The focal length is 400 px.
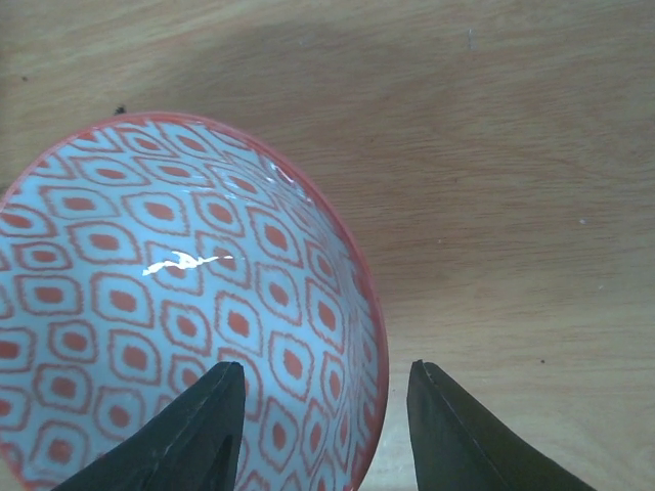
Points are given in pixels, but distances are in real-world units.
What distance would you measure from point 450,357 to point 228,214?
8.8 centimetres

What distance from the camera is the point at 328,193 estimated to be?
143 millimetres

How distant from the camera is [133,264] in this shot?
125 mm

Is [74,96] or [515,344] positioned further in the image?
[74,96]

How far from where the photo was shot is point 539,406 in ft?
0.433

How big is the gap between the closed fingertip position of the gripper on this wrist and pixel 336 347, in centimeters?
3.0

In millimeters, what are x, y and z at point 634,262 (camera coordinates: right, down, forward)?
(96, 6, 123)

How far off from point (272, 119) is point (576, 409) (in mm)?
142

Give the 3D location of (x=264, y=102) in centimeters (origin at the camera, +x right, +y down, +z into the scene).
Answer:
(-2.2, -5.1, 14.6)

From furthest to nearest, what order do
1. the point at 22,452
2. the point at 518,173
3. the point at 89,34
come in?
the point at 89,34 → the point at 518,173 → the point at 22,452

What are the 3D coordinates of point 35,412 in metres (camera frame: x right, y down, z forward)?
(-0.079, 0.046, 0.109)

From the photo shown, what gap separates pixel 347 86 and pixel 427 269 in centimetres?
6.9

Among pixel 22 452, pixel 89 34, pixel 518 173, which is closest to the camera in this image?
pixel 22 452

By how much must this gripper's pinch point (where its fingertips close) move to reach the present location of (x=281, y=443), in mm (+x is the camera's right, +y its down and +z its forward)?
(-14, 28, 28)

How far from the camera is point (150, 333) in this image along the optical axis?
0.416 feet

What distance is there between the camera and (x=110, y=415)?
11.6 cm

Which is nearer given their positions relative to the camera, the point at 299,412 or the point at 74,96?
the point at 299,412

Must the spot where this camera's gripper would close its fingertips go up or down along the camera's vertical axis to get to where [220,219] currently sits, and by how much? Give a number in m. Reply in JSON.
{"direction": "up", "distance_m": 0.041}

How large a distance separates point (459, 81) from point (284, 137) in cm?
6.2

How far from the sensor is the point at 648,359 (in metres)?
0.124

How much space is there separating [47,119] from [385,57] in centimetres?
14.2

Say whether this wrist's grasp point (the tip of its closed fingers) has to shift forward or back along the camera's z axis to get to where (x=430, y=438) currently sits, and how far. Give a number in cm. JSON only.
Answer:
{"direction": "back", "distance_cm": 1.7}

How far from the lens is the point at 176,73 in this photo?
154 mm

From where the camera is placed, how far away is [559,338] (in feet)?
0.423

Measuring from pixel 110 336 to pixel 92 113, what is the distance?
97 mm

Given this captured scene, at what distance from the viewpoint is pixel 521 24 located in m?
0.126

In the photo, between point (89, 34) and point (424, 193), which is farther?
point (89, 34)
